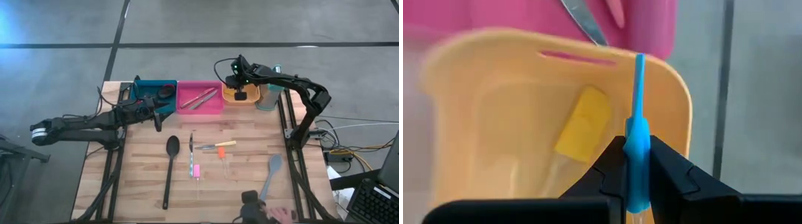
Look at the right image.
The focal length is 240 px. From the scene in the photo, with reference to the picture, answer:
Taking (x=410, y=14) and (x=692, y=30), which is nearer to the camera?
(x=410, y=14)

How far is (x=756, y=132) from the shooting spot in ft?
5.394

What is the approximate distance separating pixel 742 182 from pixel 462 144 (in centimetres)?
184.5

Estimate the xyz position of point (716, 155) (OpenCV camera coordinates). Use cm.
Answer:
(73.4, 27.7, 151.0)

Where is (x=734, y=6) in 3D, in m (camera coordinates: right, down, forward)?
(0.854, -0.683, 1.491)

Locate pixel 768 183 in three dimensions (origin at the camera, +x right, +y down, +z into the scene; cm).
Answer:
(123.4, 53.2, 172.4)

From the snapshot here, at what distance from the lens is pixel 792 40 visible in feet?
5.724

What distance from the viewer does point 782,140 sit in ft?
5.781

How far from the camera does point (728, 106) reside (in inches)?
59.97

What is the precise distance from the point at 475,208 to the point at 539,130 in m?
0.162

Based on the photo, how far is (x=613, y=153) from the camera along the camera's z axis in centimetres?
8.6

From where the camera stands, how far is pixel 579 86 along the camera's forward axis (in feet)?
0.655

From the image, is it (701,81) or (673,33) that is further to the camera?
(701,81)

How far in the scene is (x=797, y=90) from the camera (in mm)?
1806

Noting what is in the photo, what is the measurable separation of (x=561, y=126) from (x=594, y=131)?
0.027 m

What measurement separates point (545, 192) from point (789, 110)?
2.179 meters

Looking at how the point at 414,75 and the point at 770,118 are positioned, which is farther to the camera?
the point at 770,118

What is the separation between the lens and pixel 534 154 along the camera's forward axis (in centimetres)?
19.4

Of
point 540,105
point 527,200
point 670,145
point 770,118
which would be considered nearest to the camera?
point 527,200

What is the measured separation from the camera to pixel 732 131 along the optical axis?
5.097 ft

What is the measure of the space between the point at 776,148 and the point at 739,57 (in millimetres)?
781

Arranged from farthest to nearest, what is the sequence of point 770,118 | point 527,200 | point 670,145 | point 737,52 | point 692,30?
1. point 770,118
2. point 737,52
3. point 692,30
4. point 670,145
5. point 527,200

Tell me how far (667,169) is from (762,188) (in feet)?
6.771
